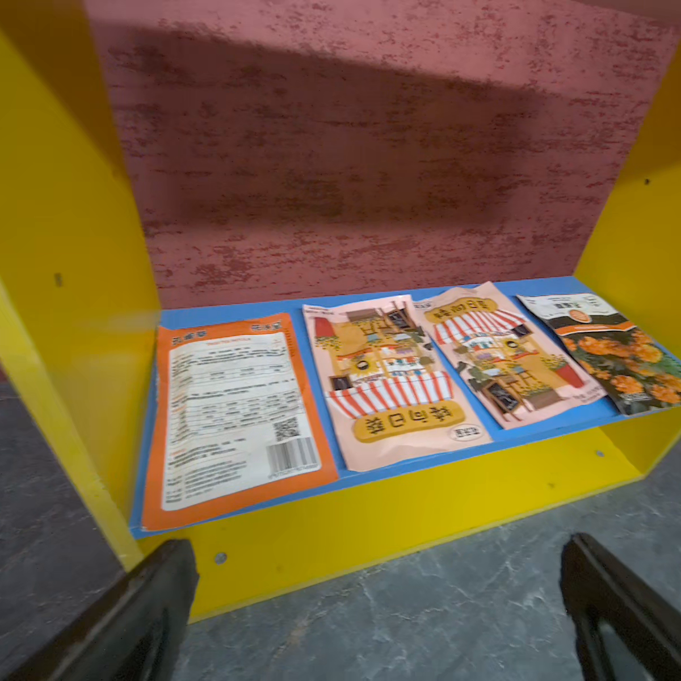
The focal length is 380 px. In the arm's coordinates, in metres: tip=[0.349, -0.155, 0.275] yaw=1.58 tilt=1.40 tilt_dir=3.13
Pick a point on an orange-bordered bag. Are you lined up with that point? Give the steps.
Orange-bordered bag: pixel (236, 412)
Going straight down, the gripper lands: below the picture
Gap right in the picture ~ -0.086 m
Gap up in the picture ~ 0.145 m
Picture right, in the arm's axes = (cos(yaw), sin(yaw)) = (cos(1.58), sin(1.58)) = (-0.009, 1.000)
Picture up, in the arm's axes = (-sin(yaw), cos(yaw)) = (-1.000, -0.009)
Move = gap right * picture right + gap up * picture up = -0.086 * (-0.009, 1.000) + 0.145 * (-1.000, -0.009) = (-0.144, -0.087) m
New position = tip + move = (0.349, -0.155) + (-0.144, -0.087) = (0.205, -0.242) m
Distance to move = sqrt((-0.144)**2 + (-0.087)**2) = 0.168 m
Lined up (within 0.02 m)? 0.168 >= 0.02, so no
